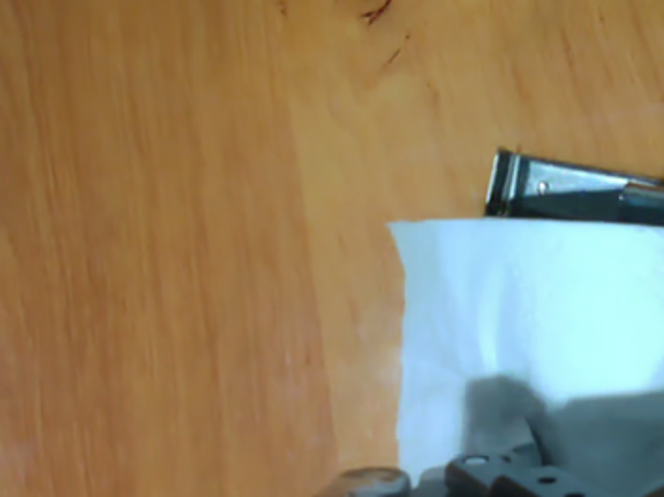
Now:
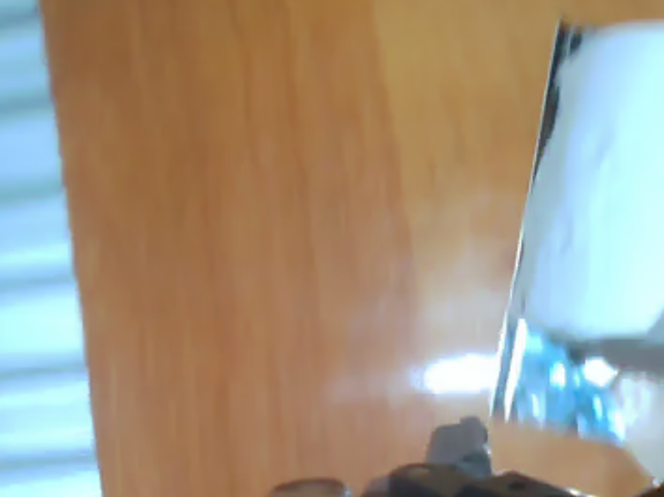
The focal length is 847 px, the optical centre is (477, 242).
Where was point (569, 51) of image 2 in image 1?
[516, 177]
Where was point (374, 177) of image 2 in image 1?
[289, 317]
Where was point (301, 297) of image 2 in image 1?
[205, 452]
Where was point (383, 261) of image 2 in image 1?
[298, 416]
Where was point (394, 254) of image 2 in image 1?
[311, 408]
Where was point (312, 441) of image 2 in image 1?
out of view
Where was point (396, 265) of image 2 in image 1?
[313, 421]
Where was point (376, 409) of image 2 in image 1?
out of view
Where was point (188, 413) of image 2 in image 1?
out of view
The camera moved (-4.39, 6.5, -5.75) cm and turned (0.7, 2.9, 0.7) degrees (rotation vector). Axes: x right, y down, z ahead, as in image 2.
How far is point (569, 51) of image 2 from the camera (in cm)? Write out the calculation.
Same point in image 1: (516, 177)
Lens distortion: small
Corrected for the turn = (516, 177) rotated by (-0.7, -2.9, -0.7) degrees = (472, 187)
Shift in y = 187 - 51 = 136 px
Pixels from centre = 187 - 242 = -55 px
Depth = (focal length * move down - pixels from centre * move ahead) / shift = (847 * 6.5 - (-55) * (-5.75)) / 136 = (5505.5 - 316.25) / 136 = 5189.25 / 136 = 38.2 cm
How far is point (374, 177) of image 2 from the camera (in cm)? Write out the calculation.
Same point in image 1: (289, 317)
Lens distortion: small
Corrected for the turn = (289, 317) rotated by (-0.7, -2.9, -0.7) degrees = (244, 331)
Shift in y = 331 - 177 = 154 px
Pixels from centre = 331 - 242 = 89 px
Depth = (focal length * move down - pixels from centre * move ahead) / shift = (847 * 6.5 - 89 * (-5.75)) / 154 = (5505.5 - (-511.75)) / 154 = 6017.25 / 154 = 39.1 cm
